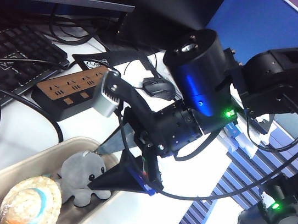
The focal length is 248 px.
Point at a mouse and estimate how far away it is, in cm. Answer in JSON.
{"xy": [157, 85], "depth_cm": 67.7}
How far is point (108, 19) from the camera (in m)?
0.796
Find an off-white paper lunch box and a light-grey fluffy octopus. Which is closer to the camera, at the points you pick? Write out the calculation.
Off-white paper lunch box: pixel (3, 178), depth ≈ 29.2 cm
Light-grey fluffy octopus: pixel (83, 175), depth ≈ 33.6 cm
Depths: 29.2 < 33.6
Closer: off-white paper lunch box
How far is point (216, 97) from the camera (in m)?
0.272
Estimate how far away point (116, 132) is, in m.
0.360
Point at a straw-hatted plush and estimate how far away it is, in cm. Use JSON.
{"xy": [30, 206], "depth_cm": 27.1}
